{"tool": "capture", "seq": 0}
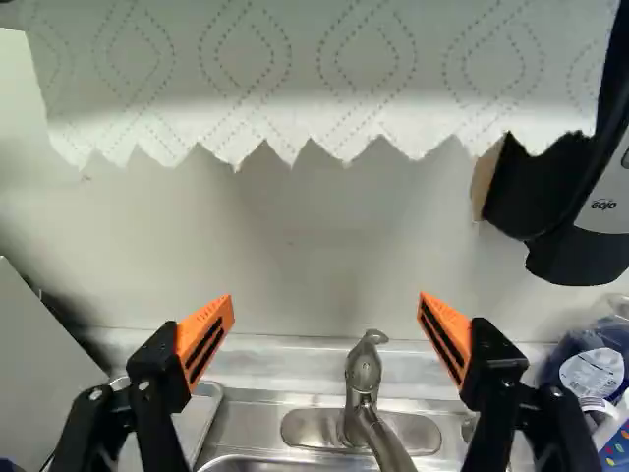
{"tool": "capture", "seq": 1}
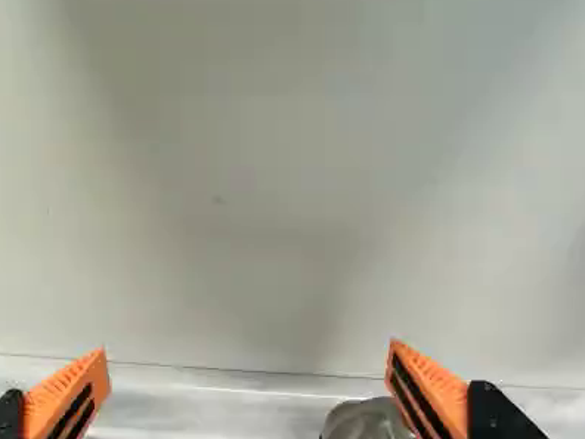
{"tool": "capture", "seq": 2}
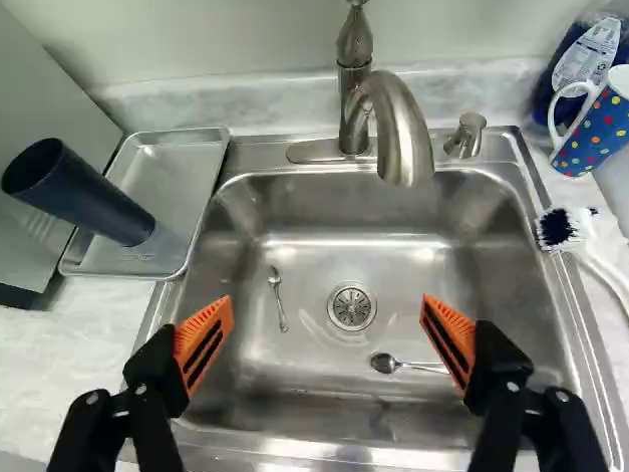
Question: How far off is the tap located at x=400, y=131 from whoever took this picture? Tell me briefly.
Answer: Looks like 8.2 inches.

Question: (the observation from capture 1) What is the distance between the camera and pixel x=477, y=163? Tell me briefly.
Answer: Looks like 9.6 inches.

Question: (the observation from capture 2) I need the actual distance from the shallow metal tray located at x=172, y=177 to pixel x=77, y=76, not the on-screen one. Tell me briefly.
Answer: Just about 10.7 inches.

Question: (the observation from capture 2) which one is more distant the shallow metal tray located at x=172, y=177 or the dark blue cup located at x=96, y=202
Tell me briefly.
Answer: That's the shallow metal tray.

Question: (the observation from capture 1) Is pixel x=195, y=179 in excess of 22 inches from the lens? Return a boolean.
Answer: False

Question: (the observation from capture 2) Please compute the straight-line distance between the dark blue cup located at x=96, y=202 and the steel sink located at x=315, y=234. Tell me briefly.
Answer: Close to 15.9 inches.

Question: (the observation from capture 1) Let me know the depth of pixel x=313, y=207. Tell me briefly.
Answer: 10.2 inches or so.

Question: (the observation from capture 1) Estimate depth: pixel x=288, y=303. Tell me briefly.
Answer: 12.1 inches from the camera.

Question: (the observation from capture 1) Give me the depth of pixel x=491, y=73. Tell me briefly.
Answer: Around 8.6 inches.

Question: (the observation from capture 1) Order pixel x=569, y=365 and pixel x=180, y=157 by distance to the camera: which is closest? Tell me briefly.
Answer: Pretty sure it's pixel x=180, y=157.

